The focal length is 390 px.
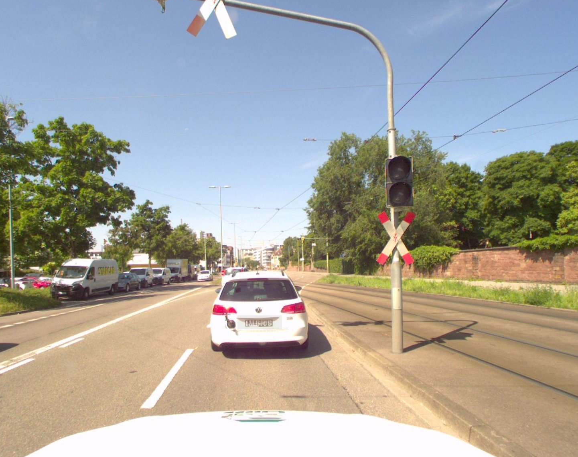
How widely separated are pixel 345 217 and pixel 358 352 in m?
44.7

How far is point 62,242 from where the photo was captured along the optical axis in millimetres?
26760

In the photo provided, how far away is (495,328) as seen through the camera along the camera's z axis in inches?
333

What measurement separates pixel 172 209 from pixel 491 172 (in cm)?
6023

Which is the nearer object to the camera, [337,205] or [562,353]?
[562,353]

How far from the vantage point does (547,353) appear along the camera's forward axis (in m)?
6.19

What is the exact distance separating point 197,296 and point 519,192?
69338mm

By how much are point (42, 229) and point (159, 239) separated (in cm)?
2111

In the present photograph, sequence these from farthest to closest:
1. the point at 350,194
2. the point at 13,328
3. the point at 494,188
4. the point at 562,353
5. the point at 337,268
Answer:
the point at 494,188 > the point at 337,268 > the point at 350,194 > the point at 13,328 > the point at 562,353

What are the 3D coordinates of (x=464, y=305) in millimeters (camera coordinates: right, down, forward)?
(5714, 2559, 13469)

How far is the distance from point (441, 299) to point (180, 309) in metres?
10.3

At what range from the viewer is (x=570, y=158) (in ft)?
265

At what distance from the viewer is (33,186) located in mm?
24071

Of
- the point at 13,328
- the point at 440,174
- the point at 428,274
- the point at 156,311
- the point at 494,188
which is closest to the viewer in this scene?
the point at 13,328

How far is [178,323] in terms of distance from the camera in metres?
10.6

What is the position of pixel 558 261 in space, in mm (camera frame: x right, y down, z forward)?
(12583, 1659, 19896)

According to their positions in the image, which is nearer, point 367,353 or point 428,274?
point 367,353

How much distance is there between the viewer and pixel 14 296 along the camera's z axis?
57.5ft

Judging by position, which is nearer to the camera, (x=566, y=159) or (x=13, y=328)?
(x=13, y=328)

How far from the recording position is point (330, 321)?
33.0ft

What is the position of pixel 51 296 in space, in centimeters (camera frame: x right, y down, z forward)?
(-1301, 367, 1971)

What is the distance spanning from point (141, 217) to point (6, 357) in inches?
1675

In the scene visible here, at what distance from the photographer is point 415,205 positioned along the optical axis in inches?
1761
